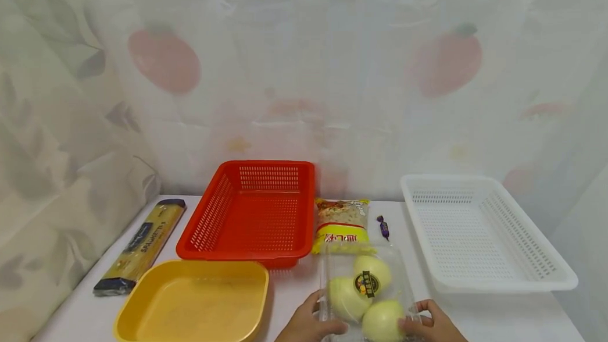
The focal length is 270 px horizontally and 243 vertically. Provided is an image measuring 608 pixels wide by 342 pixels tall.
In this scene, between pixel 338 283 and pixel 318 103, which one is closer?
pixel 338 283

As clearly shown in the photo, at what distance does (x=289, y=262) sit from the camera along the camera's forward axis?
0.640m

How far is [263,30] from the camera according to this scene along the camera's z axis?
578 mm

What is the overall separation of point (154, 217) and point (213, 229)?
0.179m

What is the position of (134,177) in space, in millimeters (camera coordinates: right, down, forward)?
(-438, 17, 751)

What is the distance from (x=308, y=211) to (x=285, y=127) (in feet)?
0.839

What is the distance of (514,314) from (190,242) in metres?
0.685

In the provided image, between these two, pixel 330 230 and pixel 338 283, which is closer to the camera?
pixel 338 283

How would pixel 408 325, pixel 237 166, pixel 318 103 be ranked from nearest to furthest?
pixel 408 325 < pixel 318 103 < pixel 237 166

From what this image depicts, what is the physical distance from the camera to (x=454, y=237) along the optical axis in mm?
677

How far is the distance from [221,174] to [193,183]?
0.164 metres

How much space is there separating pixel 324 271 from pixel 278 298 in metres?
0.124

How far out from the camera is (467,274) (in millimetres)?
597

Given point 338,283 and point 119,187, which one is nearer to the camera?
point 338,283

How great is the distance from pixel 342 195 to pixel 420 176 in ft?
0.841

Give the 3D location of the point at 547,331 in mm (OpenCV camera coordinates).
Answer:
(467, 342, 491)

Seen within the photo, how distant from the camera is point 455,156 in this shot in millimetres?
710

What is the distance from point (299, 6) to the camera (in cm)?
53.5

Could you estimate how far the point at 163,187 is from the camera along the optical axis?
91.8cm

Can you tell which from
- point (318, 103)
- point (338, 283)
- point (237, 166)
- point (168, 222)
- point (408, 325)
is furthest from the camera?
point (237, 166)

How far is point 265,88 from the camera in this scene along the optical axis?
0.669 metres

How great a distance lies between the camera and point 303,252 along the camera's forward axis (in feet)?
1.800

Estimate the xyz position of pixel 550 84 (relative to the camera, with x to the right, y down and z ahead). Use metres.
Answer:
(0.567, -0.218, 0.573)
